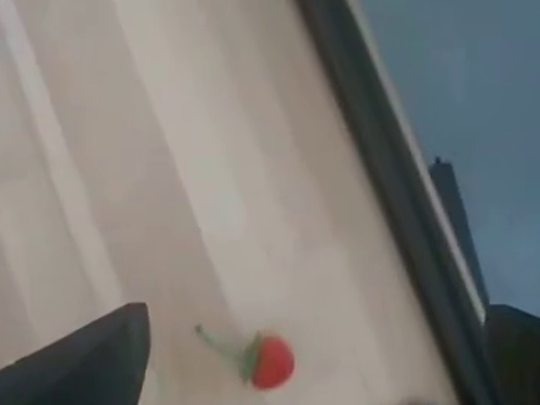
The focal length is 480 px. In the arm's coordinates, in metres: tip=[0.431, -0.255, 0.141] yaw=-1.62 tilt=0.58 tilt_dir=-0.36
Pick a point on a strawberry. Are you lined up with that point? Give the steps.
Strawberry: at (266, 359)
Where the gripper would land: (226, 344)
Gap right in the picture ≈ 0.018 m
Gap up in the picture ≈ -0.007 m
Picture right, in the arm's axes = (cos(yaw), sin(yaw)) = (cos(-1.62), sin(-1.62)) = (-0.049, -0.999)
Picture up, in the arm's axes = (-sin(yaw), cos(yaw)) = (0.999, -0.049)
Move = gap right · picture right + gap up · picture up = 0.018 · (-0.049, -0.999) + (-0.007) · (0.999, -0.049) = (-0.008, -0.018) m
Goal = tip + move = (0.431, -0.255) + (-0.008, -0.018) = (0.423, -0.273) m
Length of the move = √((-0.008)² + (-0.018)²) = 0.01970 m
Lined up (within 0.02 m)? 0.01970 < 0.02, so yes
